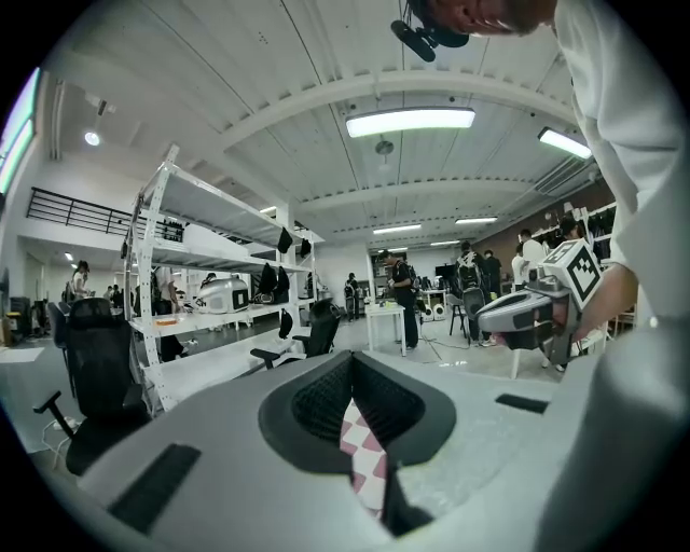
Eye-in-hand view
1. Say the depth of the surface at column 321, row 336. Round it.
112 cm
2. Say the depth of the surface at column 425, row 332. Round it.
312 cm
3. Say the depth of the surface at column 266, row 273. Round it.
129 cm
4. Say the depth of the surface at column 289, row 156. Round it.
179 cm
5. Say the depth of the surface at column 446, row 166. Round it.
208 cm
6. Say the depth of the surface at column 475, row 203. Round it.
318 cm
